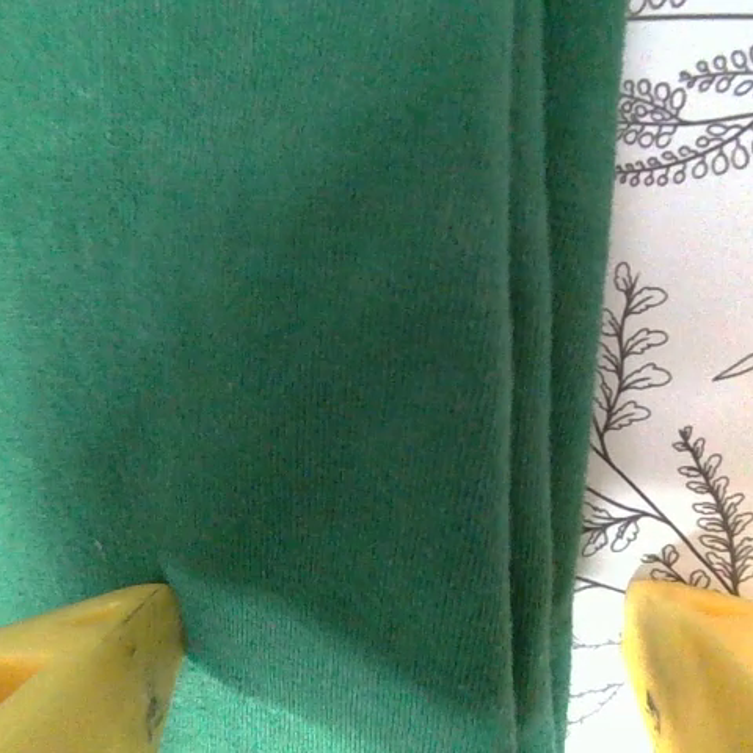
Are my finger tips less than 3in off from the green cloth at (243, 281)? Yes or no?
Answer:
Yes.
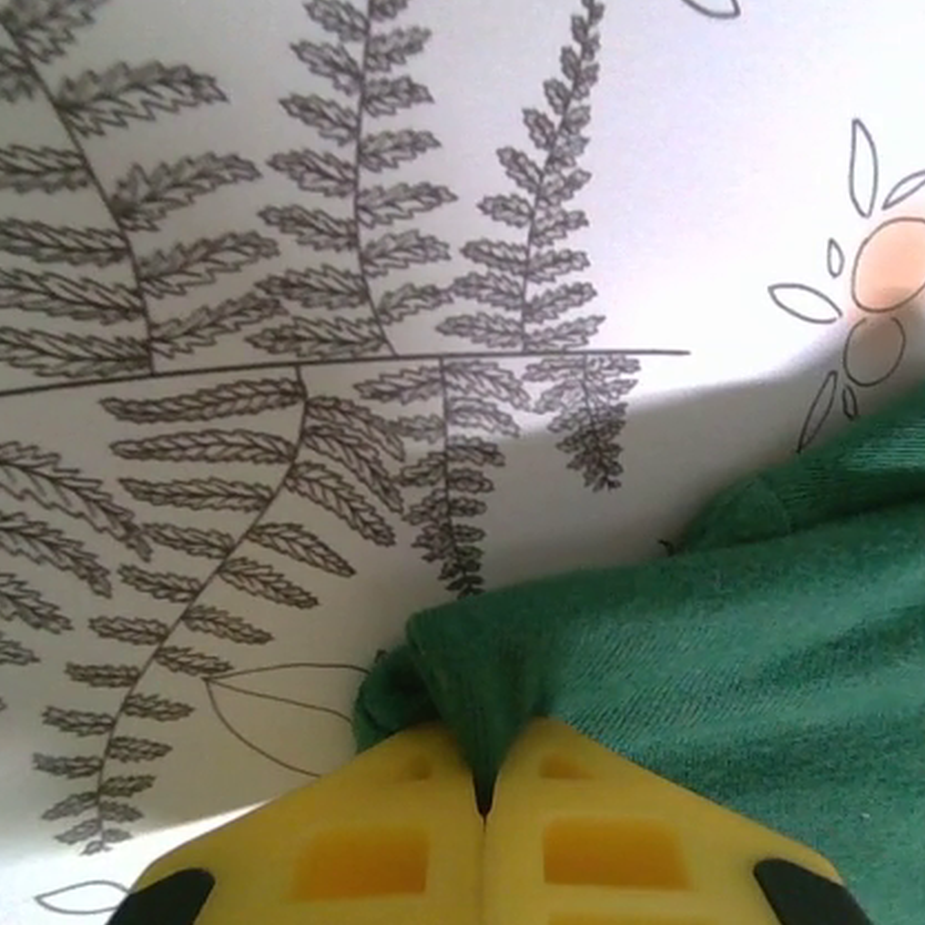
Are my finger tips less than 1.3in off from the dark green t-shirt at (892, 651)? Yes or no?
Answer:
No.
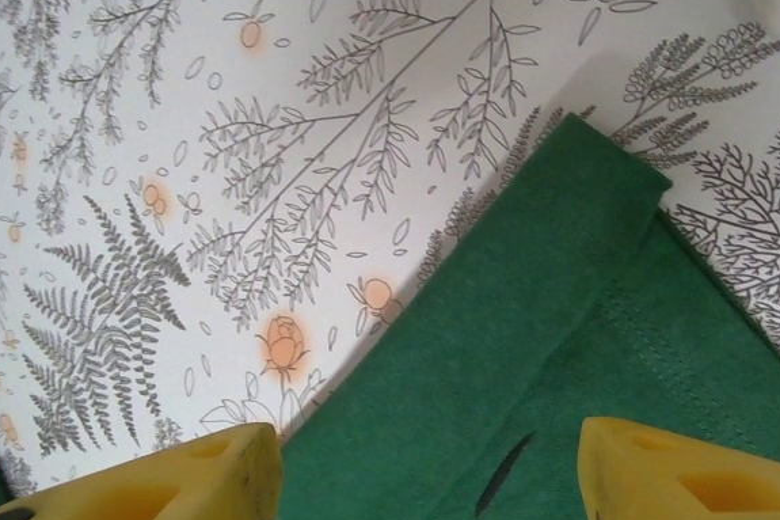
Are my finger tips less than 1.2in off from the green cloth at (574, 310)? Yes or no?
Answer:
No.
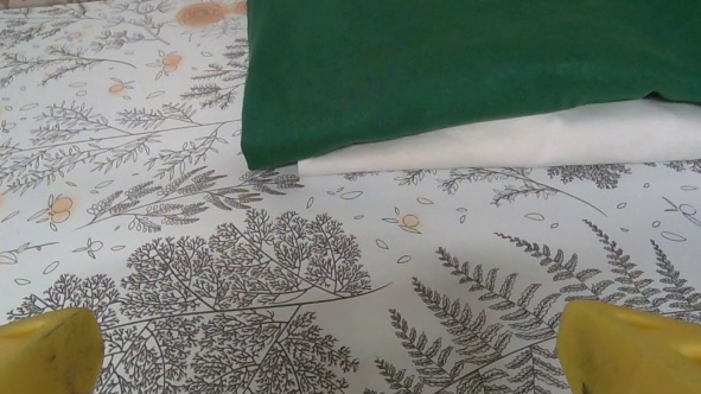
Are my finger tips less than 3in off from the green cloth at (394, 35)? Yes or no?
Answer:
No.
